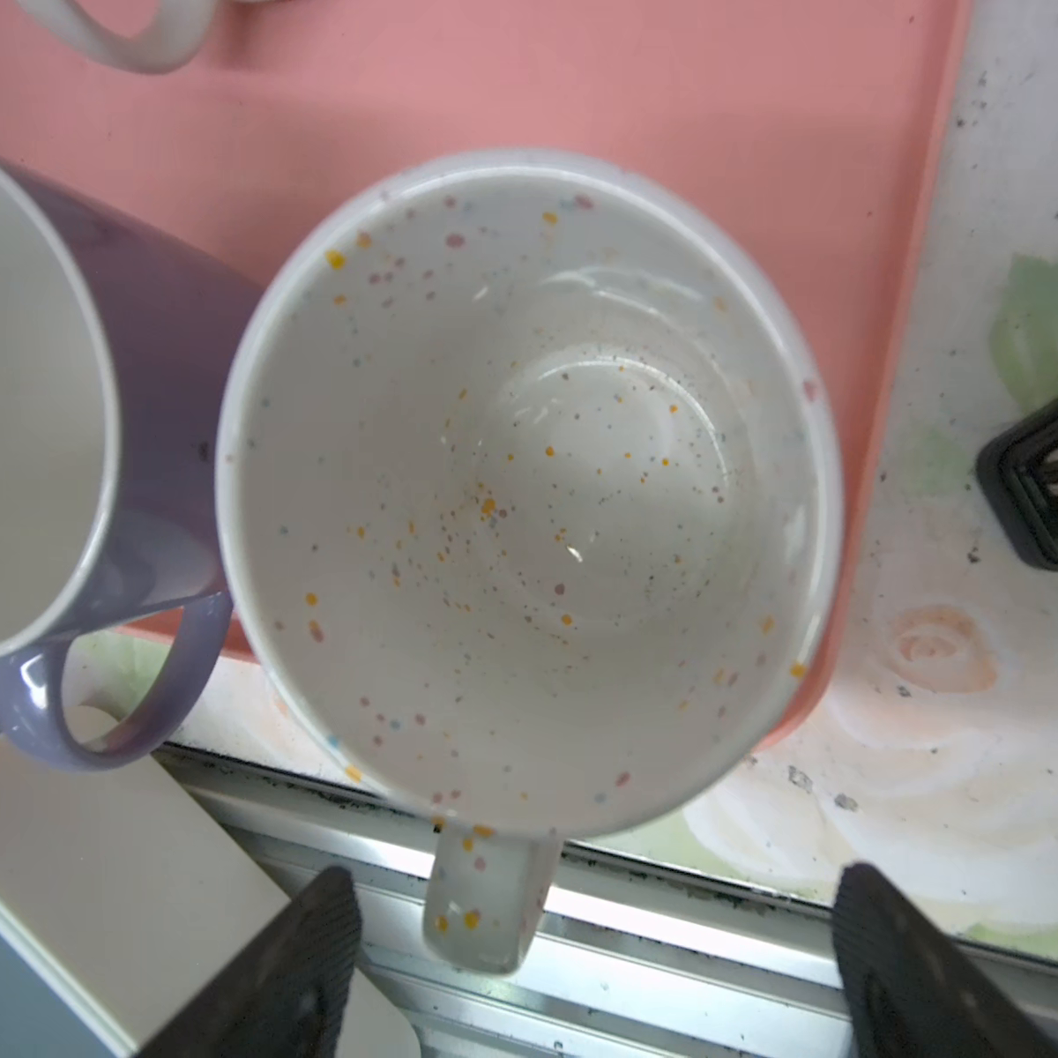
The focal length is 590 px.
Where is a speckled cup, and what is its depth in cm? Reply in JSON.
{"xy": [527, 486], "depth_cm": 16.5}
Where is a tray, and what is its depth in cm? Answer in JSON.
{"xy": [592, 82], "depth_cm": 15.9}
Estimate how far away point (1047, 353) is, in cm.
15.3
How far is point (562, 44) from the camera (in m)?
0.16
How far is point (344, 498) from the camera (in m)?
0.11
